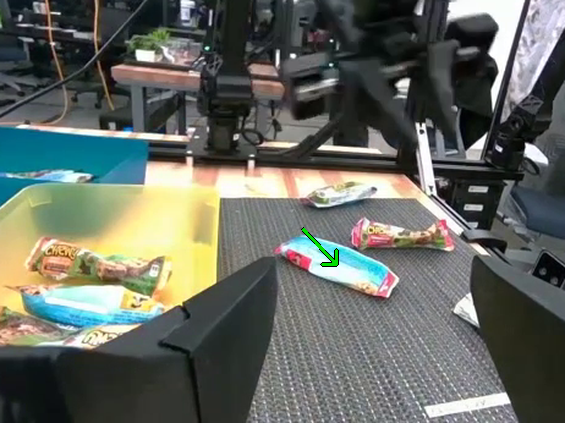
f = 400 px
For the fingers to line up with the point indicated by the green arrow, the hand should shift 1.6cm to the left.
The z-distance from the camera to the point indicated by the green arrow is 42.4cm.
